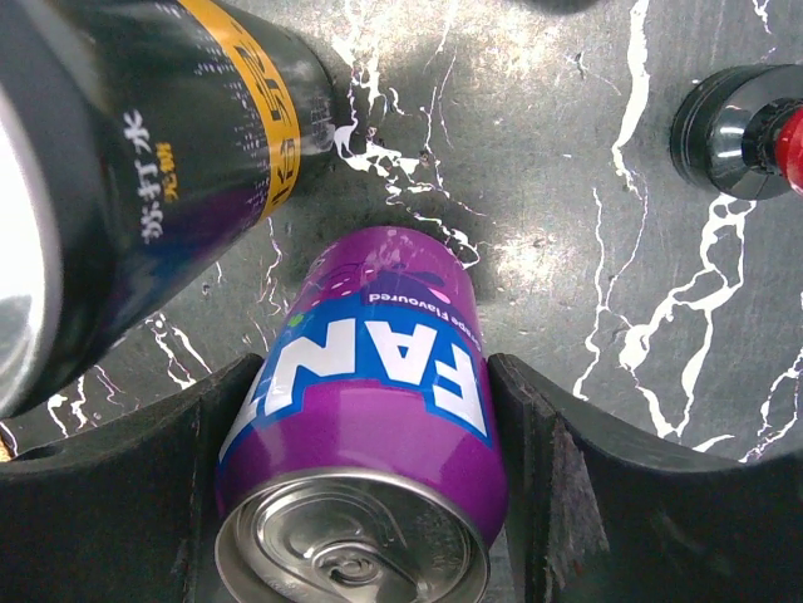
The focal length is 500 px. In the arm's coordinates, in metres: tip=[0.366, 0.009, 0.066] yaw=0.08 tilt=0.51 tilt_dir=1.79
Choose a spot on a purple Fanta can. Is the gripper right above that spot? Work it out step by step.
Purple Fanta can: at (364, 484)
Spot straight below the gripper: (375, 361)
Offset right in the picture: about 0.004 m
Offset up in the picture: about 0.011 m (measured parallel to the ground, though from here the point appears below the landing spot)
Picture right, in the arm's axes = (cos(yaw), sin(yaw)) = (cos(0.08), sin(0.08)) = (0.997, 0.080)
Picture up, in the arm's axes = (-sin(yaw), cos(yaw)) = (-0.080, 0.997)
Move = offset right * picture right + offset up * picture up = 0.004 * (0.997, 0.080) + 0.011 * (-0.080, 0.997) = (0.003, 0.011) m
New position = tip + move = (0.366, 0.009) + (0.003, 0.011) = (0.369, 0.020) m
Distance to move = sqrt(0.003^2 + 0.011^2) = 0.011 m
Lined up (within 0.02 m)? 0.011 < 0.02, so yes
